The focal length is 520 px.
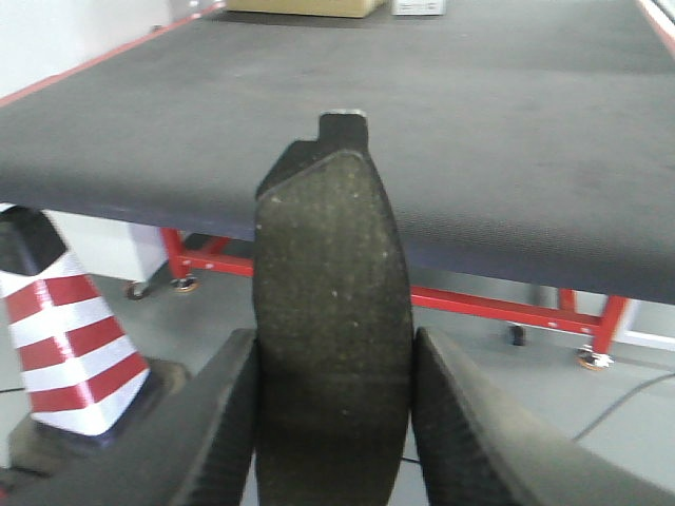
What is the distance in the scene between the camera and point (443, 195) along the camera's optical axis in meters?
0.69

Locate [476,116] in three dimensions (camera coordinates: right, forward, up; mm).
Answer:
(238, 892, 205)

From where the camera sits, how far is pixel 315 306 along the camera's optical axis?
0.11 meters

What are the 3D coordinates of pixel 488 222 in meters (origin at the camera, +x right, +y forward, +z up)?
(0.186, 0.638, 0.016)

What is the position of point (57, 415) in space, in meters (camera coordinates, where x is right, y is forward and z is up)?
(-0.645, 1.215, -0.416)

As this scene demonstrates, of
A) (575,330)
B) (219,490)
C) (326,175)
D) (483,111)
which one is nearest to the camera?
(219,490)

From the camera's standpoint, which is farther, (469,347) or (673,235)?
(469,347)

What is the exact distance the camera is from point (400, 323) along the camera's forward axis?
0.375ft

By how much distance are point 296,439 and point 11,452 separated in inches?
56.34

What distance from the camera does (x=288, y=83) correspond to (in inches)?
41.69

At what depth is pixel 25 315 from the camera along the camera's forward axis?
1.09m

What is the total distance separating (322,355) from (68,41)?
138.1 centimetres

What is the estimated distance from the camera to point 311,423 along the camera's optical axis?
0.11 m

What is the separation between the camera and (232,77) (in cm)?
110.2

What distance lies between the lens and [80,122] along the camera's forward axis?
93.5 centimetres

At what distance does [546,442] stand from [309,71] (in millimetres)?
1120

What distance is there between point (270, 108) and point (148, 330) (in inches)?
38.04

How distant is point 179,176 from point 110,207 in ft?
0.38

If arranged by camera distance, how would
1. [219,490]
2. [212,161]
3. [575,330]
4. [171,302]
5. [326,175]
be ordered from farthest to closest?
1. [171,302]
2. [575,330]
3. [212,161]
4. [326,175]
5. [219,490]

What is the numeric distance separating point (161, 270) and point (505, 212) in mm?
1426

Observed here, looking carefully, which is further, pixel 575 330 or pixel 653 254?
pixel 575 330

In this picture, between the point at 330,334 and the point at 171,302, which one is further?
the point at 171,302

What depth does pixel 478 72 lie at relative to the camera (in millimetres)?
1078
